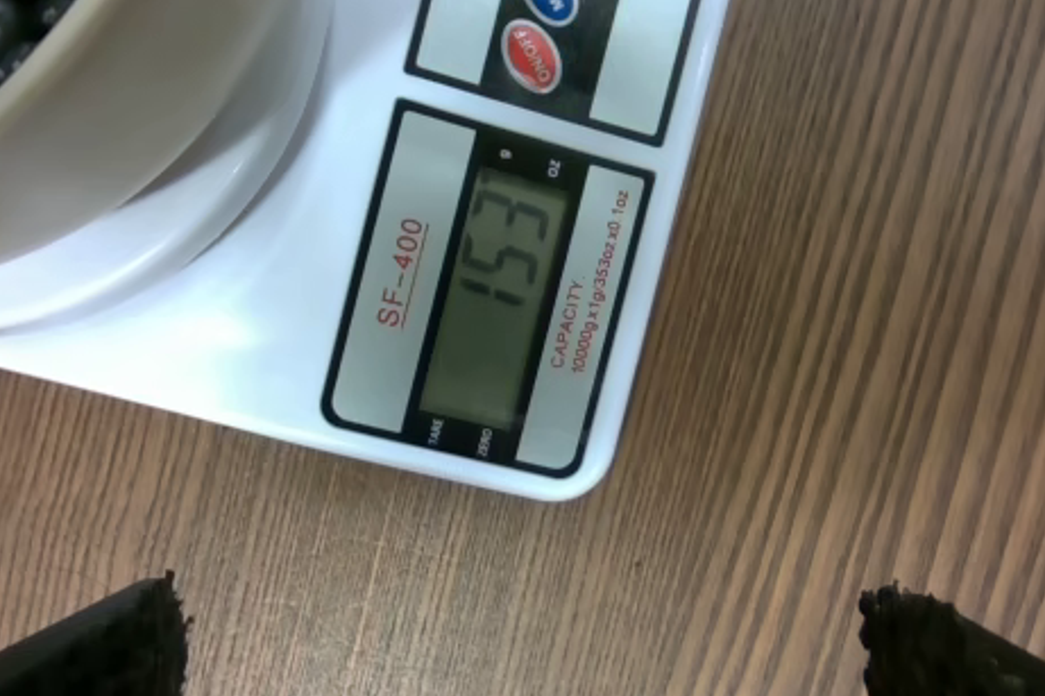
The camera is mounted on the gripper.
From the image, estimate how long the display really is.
Around 2 in
